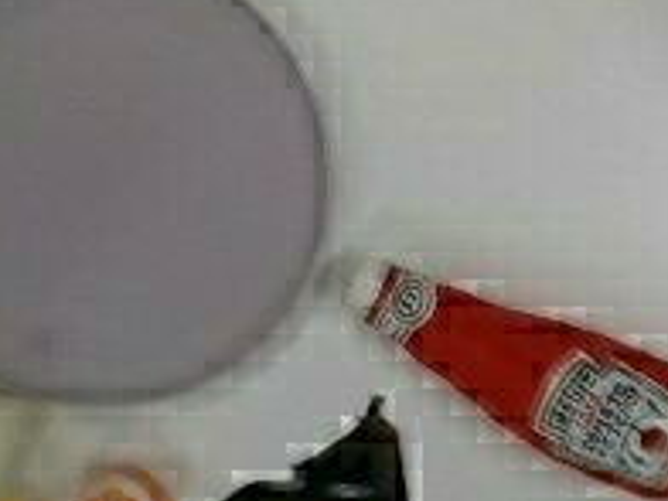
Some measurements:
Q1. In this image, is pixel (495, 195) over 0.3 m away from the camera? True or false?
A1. true

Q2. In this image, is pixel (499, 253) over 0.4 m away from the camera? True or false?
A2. true

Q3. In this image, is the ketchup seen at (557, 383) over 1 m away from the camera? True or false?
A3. false

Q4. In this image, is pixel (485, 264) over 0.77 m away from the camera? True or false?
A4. false

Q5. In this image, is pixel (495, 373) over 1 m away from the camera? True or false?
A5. false

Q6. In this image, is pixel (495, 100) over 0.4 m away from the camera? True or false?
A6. true

